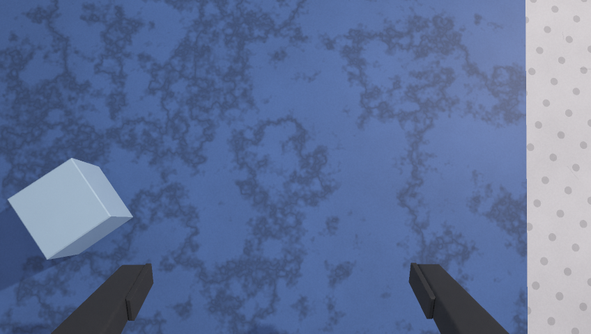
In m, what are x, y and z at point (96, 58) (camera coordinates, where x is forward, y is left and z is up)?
(0.188, 0.088, 0.049)

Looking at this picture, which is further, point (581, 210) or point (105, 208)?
point (581, 210)

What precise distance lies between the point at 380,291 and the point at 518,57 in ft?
0.421

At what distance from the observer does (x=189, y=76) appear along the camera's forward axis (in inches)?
7.47

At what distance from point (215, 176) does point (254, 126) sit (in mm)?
28

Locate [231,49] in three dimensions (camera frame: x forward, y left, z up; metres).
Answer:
(0.193, 0.029, 0.053)

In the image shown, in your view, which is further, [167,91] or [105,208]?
[167,91]

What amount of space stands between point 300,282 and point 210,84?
96 mm

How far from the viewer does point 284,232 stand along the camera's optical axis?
0.184 m

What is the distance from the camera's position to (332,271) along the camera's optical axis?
7.20 inches

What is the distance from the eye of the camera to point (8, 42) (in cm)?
18.6

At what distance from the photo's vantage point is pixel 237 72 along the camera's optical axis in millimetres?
191

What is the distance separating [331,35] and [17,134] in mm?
145

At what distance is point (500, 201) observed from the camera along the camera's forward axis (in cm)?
19.2

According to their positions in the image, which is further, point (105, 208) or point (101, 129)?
point (101, 129)

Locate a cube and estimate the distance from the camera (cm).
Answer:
(70, 209), 15.3 cm

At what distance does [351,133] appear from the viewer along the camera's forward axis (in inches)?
7.53

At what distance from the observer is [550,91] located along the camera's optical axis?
0.658ft
